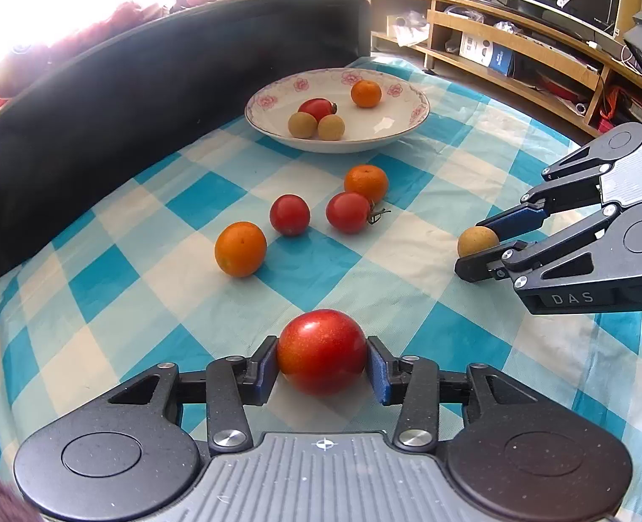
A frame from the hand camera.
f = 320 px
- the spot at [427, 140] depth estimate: 288 mm
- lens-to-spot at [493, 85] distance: 1071 mm
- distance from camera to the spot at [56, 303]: 188 mm
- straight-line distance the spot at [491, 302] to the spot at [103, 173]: 368 mm
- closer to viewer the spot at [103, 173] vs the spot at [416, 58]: the spot at [103, 173]
